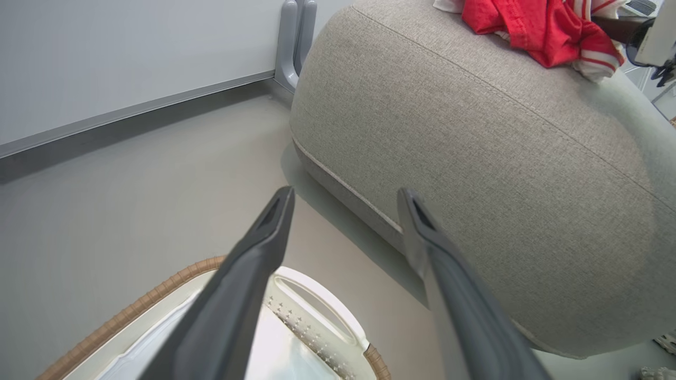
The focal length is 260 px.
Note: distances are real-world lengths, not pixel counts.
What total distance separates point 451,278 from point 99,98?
518 millimetres

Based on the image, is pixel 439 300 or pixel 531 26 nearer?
pixel 439 300

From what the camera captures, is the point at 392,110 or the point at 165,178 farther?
the point at 165,178

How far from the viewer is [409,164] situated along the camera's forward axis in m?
0.313

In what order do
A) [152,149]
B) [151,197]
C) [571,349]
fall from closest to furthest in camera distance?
1. [571,349]
2. [151,197]
3. [152,149]

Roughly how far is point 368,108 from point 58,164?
19.60 inches

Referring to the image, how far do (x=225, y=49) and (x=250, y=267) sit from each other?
543 millimetres

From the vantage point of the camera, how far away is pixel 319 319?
0.812 feet

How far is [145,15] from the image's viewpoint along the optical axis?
35.3cm

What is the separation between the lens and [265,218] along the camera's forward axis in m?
0.089

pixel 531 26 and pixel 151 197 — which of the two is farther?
pixel 151 197

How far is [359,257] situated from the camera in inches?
17.95

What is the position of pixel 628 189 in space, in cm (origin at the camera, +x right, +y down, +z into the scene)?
(26.8, 0.9, 22.8)

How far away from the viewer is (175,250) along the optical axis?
365mm

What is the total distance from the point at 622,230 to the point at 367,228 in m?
0.345

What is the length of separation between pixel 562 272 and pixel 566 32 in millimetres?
261

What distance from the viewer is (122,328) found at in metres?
0.188

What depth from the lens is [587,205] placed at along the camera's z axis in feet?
0.781

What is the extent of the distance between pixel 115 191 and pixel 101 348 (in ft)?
0.981

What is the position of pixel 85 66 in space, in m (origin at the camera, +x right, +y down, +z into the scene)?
(-0.351, -0.157, 0.332)

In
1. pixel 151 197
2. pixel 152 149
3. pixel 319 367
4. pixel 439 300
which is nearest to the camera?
pixel 439 300

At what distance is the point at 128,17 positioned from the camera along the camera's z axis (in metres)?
0.338

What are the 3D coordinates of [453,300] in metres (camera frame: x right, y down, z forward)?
(0.028, 0.030, 0.064)
